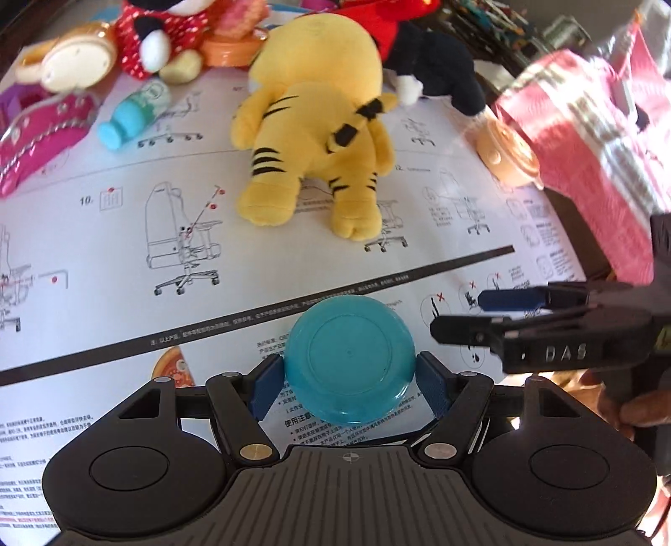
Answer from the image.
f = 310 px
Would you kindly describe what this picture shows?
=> A black gripper holds a round teal object over a large printed instruction sheet, with a striped yellow plush toy, other toys and a pink checked cloth further back.
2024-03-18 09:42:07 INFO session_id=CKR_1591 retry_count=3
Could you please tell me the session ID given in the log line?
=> CKR_1591
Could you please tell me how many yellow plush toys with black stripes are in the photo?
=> There is one yellow plush toy with black stripes.
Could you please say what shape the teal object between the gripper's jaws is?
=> The teal object is round.
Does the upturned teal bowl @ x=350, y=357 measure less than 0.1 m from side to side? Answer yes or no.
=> yes
